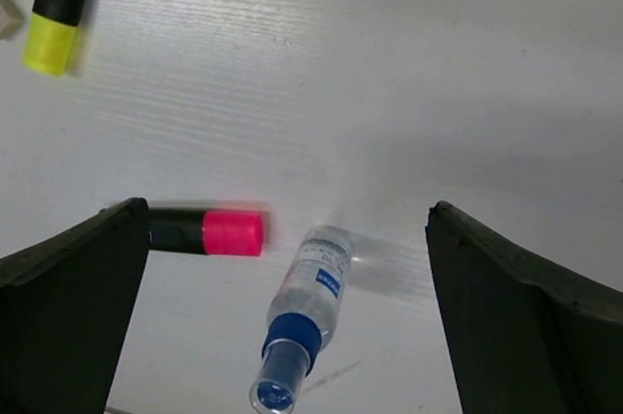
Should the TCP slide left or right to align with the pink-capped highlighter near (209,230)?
left

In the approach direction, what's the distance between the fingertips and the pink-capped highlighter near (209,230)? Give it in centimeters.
7.5 centimeters

